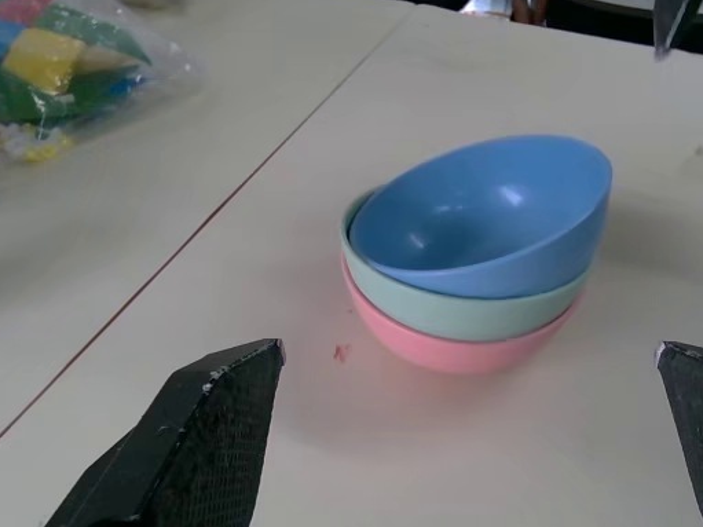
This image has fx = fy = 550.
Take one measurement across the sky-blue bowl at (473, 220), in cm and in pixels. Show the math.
True size ~ 12.4 cm
Edge pixels: (350, 233), (605, 207)
Apparent size = sqrt((605 - 350)**2 + (233 - 207)**2) = 256 px
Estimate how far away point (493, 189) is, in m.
0.322
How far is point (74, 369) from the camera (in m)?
0.277
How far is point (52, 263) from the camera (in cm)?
32.7
